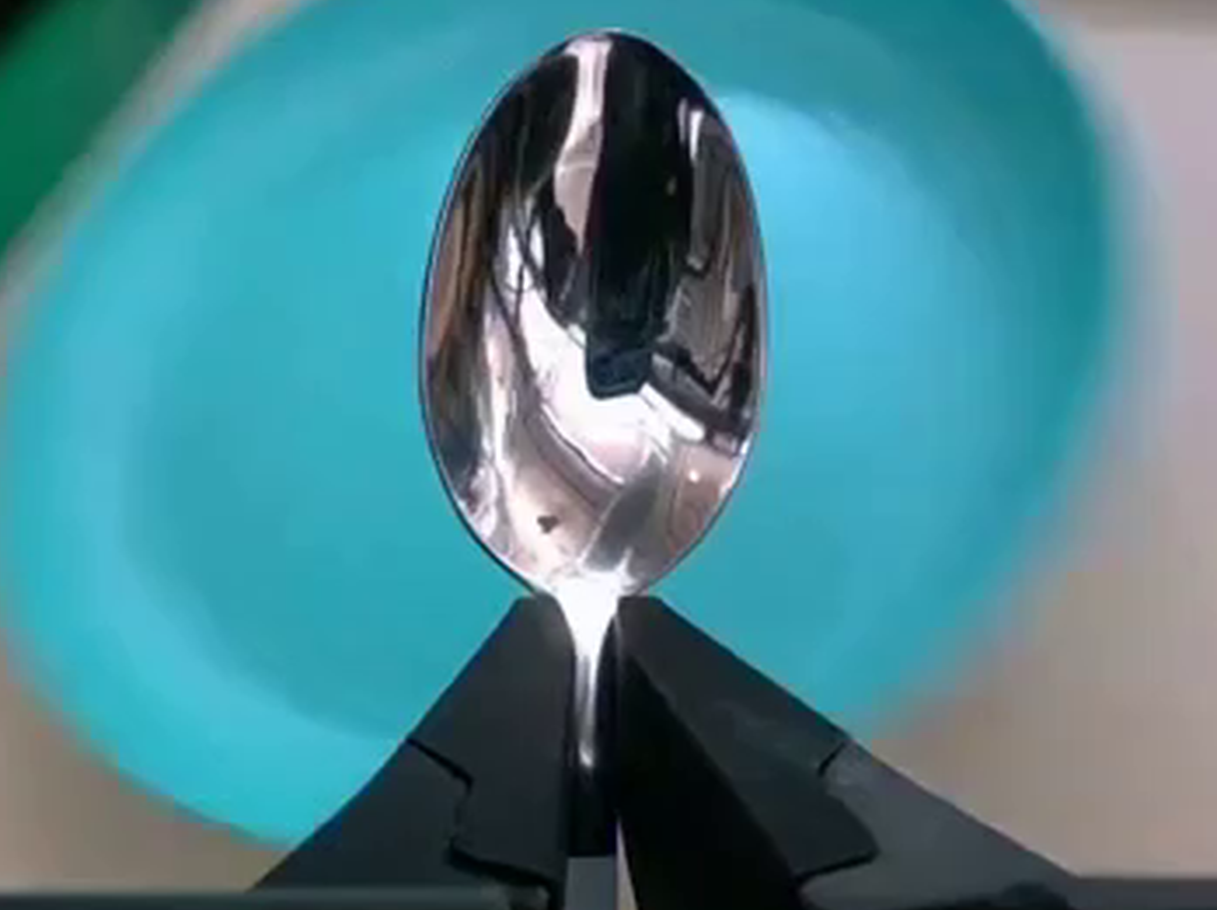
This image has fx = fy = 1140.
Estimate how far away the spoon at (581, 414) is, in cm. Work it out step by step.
Actual size ≈ 3.2 cm
Endpoints: (423, 414), (751, 414)
Size in pixels = 751 - 423 = 328 px
Depth = focal length · actual size / size in pixels = 1140 · 3.2 / 328 = 11.1 cm
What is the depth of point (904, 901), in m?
0.06
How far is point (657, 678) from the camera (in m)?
0.09
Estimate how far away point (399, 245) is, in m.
0.28
